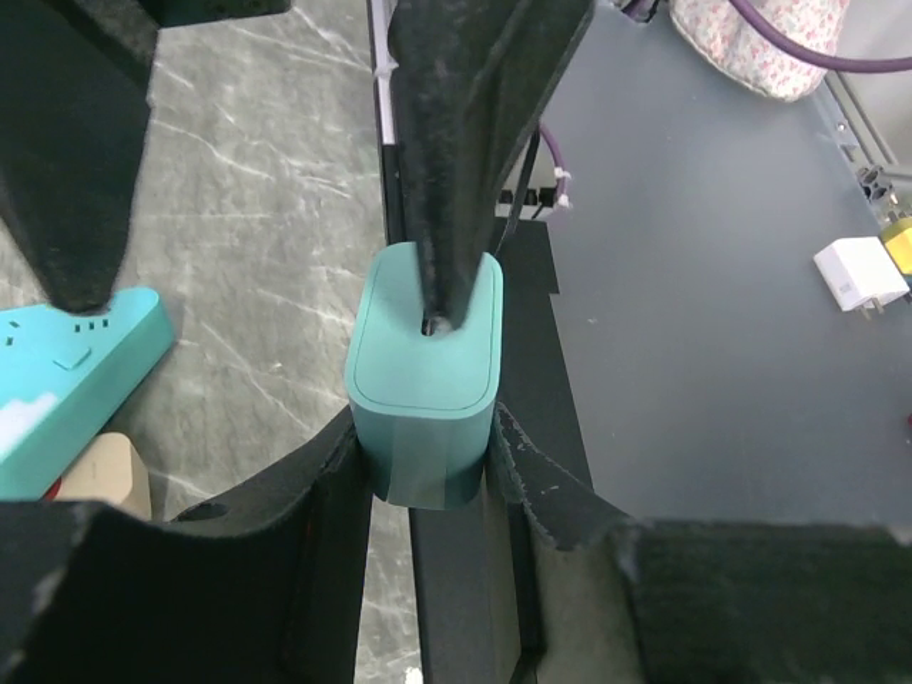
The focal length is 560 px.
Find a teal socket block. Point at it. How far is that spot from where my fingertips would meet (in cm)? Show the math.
Where the fingertips would meet: at (431, 412), depth ≈ 14.9 cm
Teal socket block: at (422, 391), depth ≈ 9.6 cm
Forward = object depth − fingertip depth = 9.6 − 14.9 = -5.3 cm
Right of the fingertips ≈ 0.0 cm
Down from the fingertips ≈ -1.0 cm
Total distance = √(forward² + right² + down²) = √((-5.3)² + 0.0² + (-1.0)²) = 5.4 cm
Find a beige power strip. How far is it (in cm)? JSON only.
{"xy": [109, 473], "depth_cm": 26.0}
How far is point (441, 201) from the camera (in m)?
0.087
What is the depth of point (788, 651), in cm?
3.0
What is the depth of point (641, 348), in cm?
41.2
